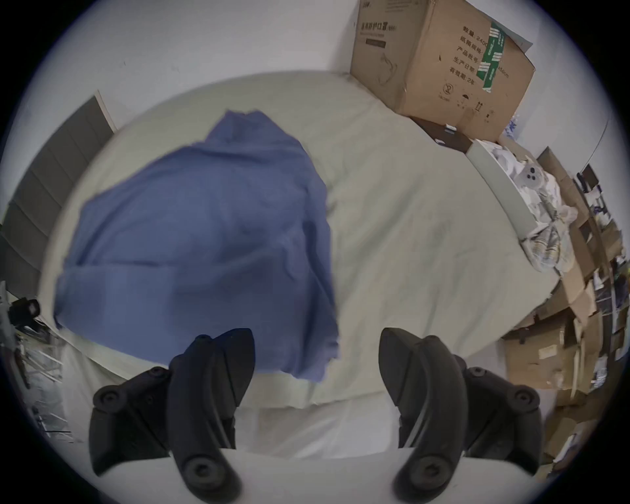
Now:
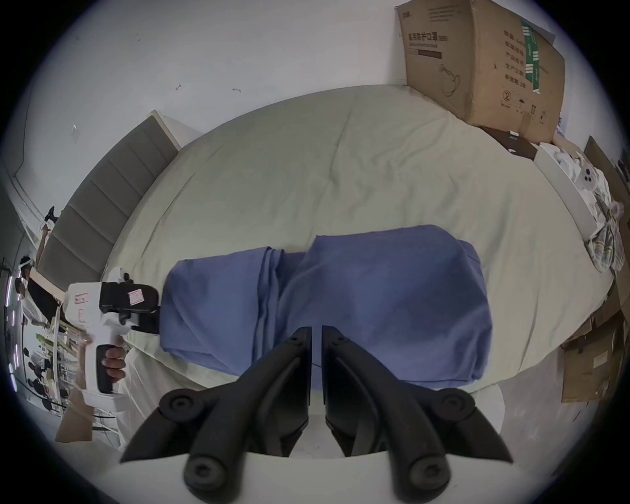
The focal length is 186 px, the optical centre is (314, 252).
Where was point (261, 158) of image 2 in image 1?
[169, 145]
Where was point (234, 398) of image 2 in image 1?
on the gripper
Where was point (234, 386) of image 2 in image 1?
on the gripper
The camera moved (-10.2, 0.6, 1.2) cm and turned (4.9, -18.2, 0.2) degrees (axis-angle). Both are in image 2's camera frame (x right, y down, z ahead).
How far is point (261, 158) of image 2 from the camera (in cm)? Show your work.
In image 1: (169, 145)
Lens distortion: too large to triangulate
Depth ~ 41.5 cm
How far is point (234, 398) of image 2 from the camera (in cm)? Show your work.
In image 1: it moves with the camera, so can't triangulate
Depth ~ 4.6 cm
